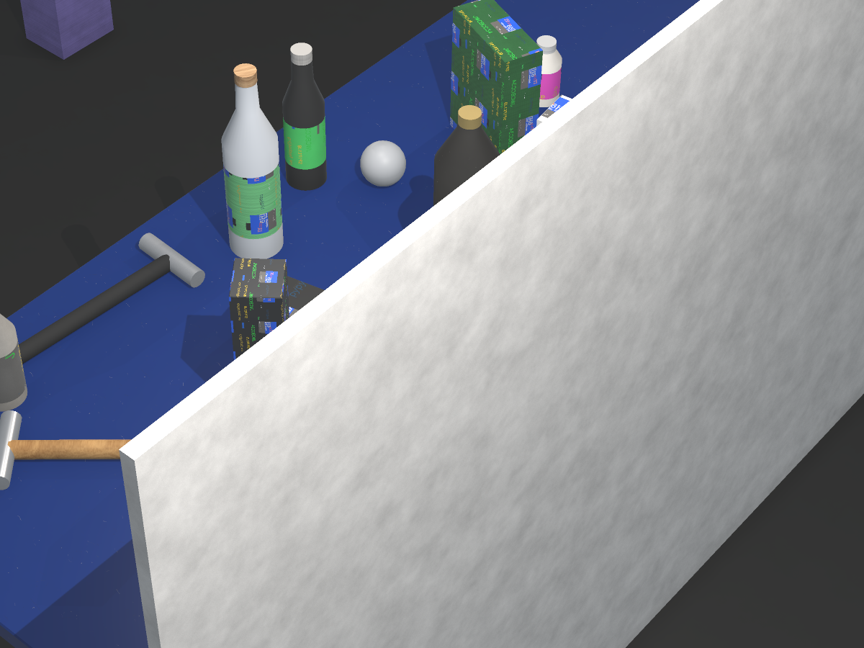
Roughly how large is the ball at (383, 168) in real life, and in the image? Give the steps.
Actual span ≈ 6.5 cm
Opposite edges: (383, 140), (383, 186)
Span in pixels = 186 − 140 = 46 px
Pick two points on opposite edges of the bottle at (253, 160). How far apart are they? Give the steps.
Actual span ≈ 7.4 cm
Opposite edges: (223, 162), (278, 159)
Span in pixels = √((278 − 223)² + (162 − 159)²) = 55 px
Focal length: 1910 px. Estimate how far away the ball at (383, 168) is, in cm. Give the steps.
Distance from the camera = focal length × actual span / span in pixels = 1910 × 6.5 / 46 = 269.9 cm
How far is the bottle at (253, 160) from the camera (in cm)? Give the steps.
Distance from the camera = focal length × actual span / span in pixels = 1910 × 7.4 / 55 = 257.0 cm
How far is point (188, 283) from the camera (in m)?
2.622
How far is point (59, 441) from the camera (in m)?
2.392
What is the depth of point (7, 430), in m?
2.401
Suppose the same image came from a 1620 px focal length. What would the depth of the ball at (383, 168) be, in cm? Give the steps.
Distance from the camera = focal length × actual span / span in pixels = 1620 × 6.5 / 46 = 228.9 cm
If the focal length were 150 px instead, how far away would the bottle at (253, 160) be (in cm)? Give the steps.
Distance from the camera = focal length × actual span / span in pixels = 150 × 7.4 / 55 = 20.2 cm
